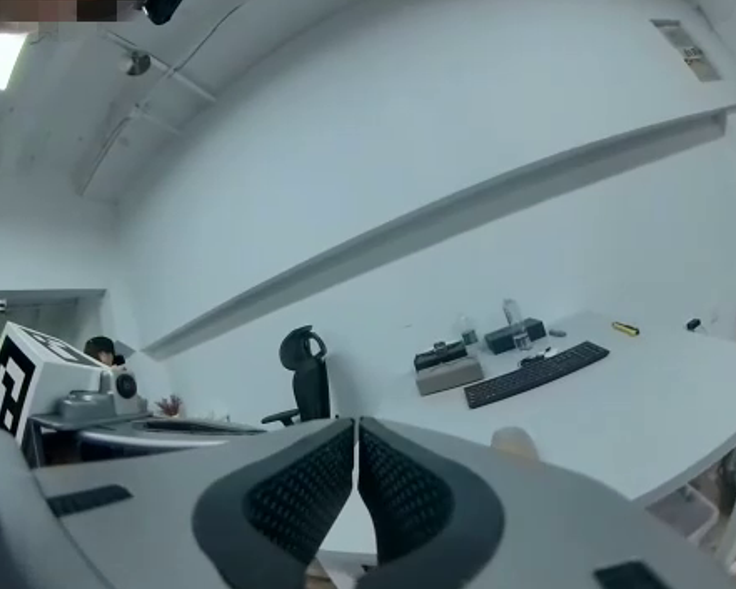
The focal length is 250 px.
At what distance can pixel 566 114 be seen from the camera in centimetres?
86.4

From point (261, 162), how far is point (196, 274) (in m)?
0.853

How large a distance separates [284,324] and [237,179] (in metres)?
0.953

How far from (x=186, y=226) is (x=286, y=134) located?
0.963 meters

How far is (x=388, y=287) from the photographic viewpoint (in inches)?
50.33

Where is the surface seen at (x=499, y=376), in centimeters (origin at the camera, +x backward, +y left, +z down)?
(-72.7, -41.9, 25.9)

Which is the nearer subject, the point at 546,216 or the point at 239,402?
the point at 546,216

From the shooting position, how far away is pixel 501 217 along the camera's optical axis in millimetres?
1112

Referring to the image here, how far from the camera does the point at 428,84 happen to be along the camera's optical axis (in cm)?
105.2

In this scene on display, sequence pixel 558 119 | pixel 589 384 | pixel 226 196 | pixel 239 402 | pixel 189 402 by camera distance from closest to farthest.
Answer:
1. pixel 589 384
2. pixel 558 119
3. pixel 226 196
4. pixel 239 402
5. pixel 189 402

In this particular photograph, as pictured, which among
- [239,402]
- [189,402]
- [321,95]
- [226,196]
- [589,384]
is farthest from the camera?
[189,402]

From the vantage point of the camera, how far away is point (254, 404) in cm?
155.4

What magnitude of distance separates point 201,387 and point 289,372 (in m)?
0.916

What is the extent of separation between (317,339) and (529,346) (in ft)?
2.962

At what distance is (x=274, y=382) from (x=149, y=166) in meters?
2.239

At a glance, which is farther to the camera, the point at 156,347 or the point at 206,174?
the point at 156,347

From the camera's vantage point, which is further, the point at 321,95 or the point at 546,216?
the point at 321,95

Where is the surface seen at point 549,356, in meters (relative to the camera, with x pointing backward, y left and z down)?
(-0.714, -0.600, 0.202)

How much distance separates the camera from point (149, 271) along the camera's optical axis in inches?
65.93

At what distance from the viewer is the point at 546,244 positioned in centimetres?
105.1

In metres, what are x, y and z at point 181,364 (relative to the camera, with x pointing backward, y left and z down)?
(-1.771, 1.562, 0.587)

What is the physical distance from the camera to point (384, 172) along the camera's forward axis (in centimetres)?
112.7

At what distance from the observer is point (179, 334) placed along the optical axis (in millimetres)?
1690
